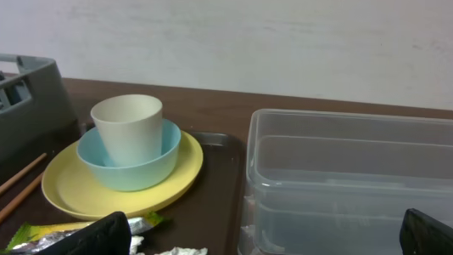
Q1. Along the direction of approach, how far does the thin wooden chopstick located at (12,181) lie ahead of the tips?
A1. The thin wooden chopstick located at (12,181): 19.8 cm.

Q2. What's the camera depth reading for the brown tray located at (203,225)?
A2. 29.0 cm, roughly.

Q3. How deep is the yellow plate located at (74,191) relative to the fingertips, in the gripper's pointing direction?
A3. Something like 18.5 cm.

